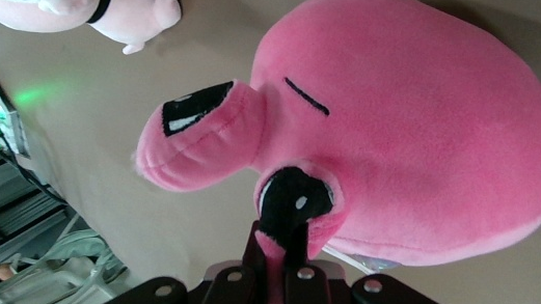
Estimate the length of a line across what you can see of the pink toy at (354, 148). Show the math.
True span ≈ 14.1 cm
Edge pixels: (269, 30), (438, 262)
Apparent span = √((438 - 269)² + (262 - 30)²) = 287 px
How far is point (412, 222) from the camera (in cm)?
17.5
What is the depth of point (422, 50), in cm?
19.1
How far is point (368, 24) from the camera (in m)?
0.200
